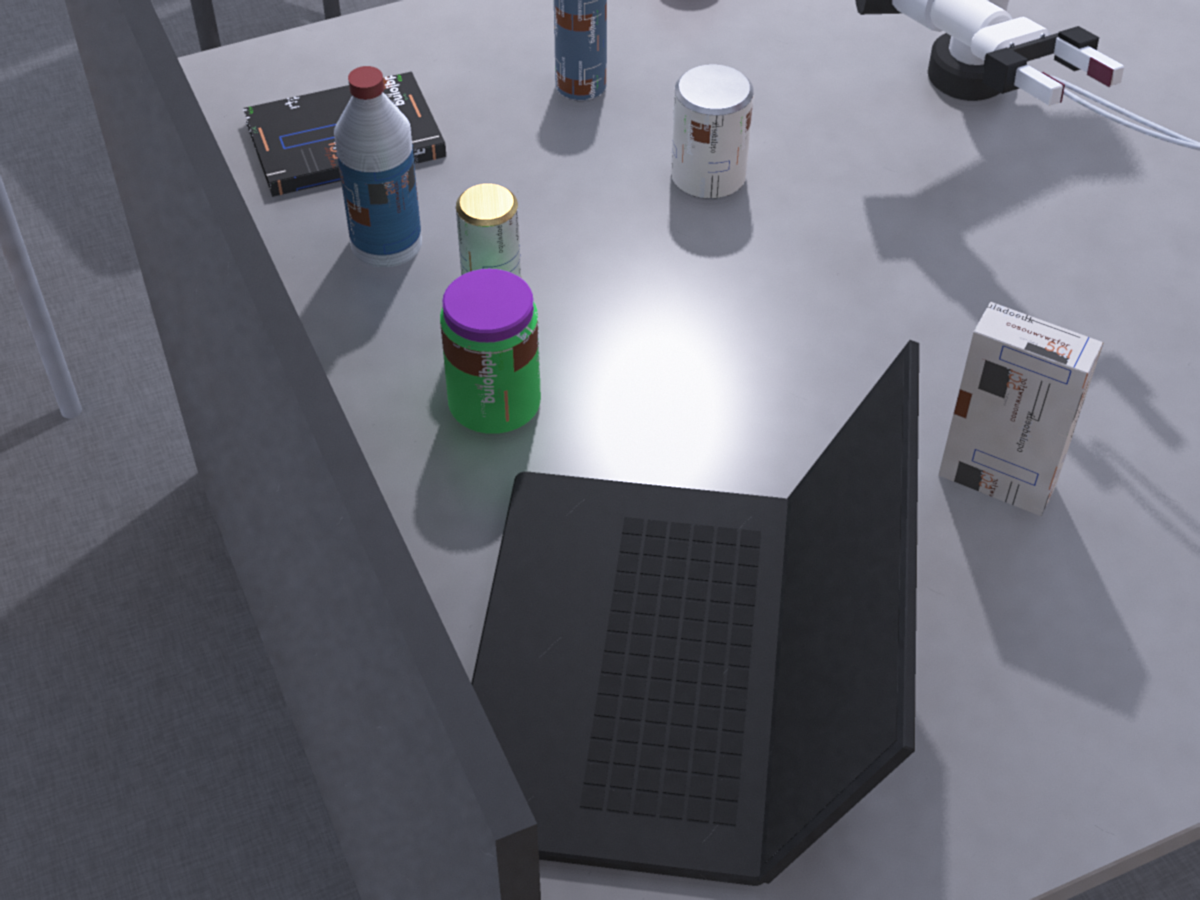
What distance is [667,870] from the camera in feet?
3.844

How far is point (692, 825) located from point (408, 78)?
34.66 inches

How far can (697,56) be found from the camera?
5.850 feet

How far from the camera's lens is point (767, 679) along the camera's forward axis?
126.9 centimetres

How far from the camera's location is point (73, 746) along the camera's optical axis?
1990mm

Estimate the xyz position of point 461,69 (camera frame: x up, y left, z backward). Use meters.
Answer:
(0.399, 0.145, -1.767)

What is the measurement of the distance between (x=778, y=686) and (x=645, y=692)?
9.9 cm

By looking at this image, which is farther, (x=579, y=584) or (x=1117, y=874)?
(x=579, y=584)

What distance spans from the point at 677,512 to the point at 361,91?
452 mm

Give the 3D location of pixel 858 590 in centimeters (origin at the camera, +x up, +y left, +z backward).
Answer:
(-9.7, -17.8, -116.2)

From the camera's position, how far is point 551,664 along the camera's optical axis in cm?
127.8

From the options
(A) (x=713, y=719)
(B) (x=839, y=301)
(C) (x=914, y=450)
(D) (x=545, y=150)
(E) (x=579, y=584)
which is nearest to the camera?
(C) (x=914, y=450)

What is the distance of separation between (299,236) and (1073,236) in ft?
2.416

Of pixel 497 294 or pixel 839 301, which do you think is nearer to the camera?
pixel 497 294

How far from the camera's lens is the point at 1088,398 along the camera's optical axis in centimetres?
147.0

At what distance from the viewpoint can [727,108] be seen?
1554mm

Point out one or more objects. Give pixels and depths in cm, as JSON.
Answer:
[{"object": "laptop", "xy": [709, 653], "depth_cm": 128.3}, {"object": "bottle", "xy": [377, 174], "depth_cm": 148.9}]

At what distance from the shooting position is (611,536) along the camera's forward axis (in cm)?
135.6
